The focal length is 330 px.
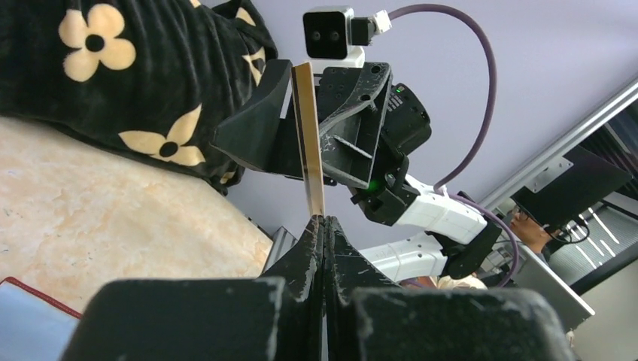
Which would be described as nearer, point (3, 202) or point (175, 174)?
point (3, 202)

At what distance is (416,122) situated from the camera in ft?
1.128

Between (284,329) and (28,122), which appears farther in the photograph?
(28,122)

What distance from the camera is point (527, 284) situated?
33.14 inches

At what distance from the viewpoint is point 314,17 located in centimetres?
29.3

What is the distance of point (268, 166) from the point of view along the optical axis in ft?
0.931

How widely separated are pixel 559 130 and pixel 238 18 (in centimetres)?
74.7

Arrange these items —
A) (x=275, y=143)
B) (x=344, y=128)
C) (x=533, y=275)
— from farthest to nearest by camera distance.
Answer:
(x=533, y=275)
(x=275, y=143)
(x=344, y=128)

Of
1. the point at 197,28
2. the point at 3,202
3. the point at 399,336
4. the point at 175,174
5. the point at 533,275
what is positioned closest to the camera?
the point at 399,336

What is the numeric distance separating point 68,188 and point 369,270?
501 millimetres

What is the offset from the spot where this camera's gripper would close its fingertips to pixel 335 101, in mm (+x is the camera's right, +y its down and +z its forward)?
(10, -86, 122)

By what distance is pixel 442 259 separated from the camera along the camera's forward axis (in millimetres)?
530

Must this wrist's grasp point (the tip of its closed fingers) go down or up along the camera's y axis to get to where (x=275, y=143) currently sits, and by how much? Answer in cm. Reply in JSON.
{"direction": "up", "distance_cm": 5.2}

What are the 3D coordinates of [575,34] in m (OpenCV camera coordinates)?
(0.530, -0.307, 0.676)

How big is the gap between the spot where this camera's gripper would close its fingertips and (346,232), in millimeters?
701

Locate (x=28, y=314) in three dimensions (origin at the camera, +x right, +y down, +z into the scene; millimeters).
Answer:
(-276, 125, 300)

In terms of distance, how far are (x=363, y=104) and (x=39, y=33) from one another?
422 millimetres

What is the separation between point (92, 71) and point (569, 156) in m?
1.075

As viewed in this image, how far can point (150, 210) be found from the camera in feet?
1.721

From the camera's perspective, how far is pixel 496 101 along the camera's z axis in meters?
0.726

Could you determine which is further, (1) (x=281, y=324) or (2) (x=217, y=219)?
(2) (x=217, y=219)

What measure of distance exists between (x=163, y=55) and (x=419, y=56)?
506 millimetres

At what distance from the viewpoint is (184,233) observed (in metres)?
0.548

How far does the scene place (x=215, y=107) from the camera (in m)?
0.597

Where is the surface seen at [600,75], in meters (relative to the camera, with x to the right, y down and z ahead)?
(0.601, -0.229, 0.700)

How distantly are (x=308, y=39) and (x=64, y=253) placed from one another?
364mm

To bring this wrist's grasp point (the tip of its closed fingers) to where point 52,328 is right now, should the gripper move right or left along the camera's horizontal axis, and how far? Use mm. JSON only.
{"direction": "left", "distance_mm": 260}
